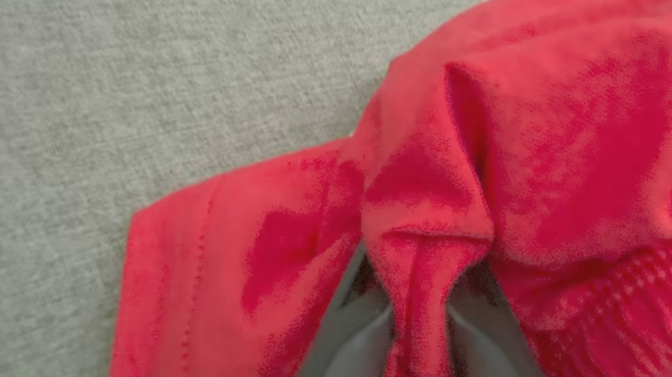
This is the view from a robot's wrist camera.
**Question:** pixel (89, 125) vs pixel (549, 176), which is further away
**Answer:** Pixel (89, 125).

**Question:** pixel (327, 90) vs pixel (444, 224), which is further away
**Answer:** Pixel (327, 90).

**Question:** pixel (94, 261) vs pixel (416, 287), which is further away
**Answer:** Pixel (94, 261).

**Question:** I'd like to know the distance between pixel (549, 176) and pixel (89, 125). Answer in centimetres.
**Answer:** About 9.7 centimetres.

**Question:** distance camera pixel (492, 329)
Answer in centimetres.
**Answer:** About 7.1 centimetres.

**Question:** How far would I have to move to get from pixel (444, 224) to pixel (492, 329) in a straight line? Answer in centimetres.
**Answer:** About 1.7 centimetres.

